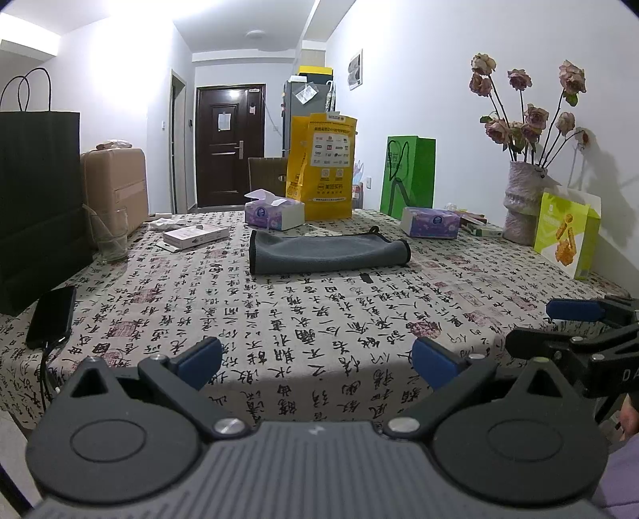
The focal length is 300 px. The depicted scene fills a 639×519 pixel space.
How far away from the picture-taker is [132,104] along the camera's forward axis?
222.5cm

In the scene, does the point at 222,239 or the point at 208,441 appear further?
the point at 222,239

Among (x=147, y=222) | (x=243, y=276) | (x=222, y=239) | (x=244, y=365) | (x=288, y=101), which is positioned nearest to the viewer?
(x=244, y=365)

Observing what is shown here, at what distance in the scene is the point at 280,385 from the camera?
26.3cm

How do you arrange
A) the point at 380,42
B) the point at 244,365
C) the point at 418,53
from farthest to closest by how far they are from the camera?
the point at 380,42 → the point at 418,53 → the point at 244,365

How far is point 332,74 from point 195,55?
2486mm

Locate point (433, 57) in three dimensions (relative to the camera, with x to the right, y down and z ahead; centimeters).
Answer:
(59.3, -107.0, 116.8)

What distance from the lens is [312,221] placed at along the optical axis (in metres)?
0.844

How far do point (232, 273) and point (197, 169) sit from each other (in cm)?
475.6

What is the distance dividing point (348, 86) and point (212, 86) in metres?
2.851

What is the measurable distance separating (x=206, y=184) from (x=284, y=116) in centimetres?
215.0

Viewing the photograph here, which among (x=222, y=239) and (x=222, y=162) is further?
(x=222, y=162)

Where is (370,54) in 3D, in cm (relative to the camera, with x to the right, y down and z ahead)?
(41.7, -168.0, 190.7)

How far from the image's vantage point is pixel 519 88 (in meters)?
0.499

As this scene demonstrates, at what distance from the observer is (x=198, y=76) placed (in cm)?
394.8

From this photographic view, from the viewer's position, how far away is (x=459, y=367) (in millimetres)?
94

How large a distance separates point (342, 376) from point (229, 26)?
4291 millimetres

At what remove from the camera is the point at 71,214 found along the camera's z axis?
420 millimetres

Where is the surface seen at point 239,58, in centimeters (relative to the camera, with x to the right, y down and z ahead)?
(-125.8, -333.7, 381.5)

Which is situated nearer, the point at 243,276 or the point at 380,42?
the point at 243,276

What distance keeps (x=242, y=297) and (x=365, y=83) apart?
2350 millimetres

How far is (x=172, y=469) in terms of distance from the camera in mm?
41

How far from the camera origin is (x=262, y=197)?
0.732 m
